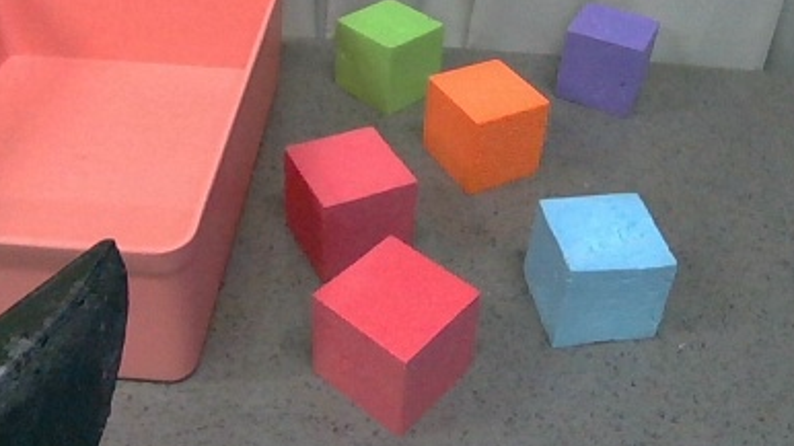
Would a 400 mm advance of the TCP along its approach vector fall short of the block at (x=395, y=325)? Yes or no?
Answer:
No
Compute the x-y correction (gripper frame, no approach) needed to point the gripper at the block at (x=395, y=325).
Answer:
Left: 6 mm; down: 207 mm
